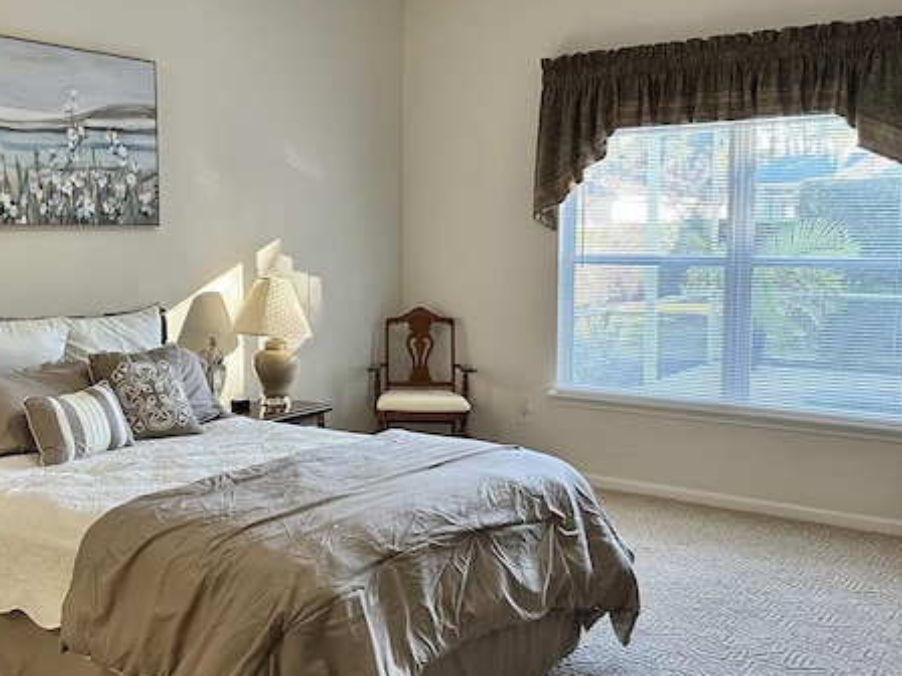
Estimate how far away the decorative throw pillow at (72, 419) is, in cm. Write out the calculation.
Endpoints: (30, 434), (123, 410)
Real size ≈ 32.0 cm
Size in pixels = √((123 - 30)² + (434 - 410)²) = 96 px
Focal length ≈ 940 px
Depth = focal length · real size / size in pixels = 940 · 32.0 / 96 = 313.3 cm
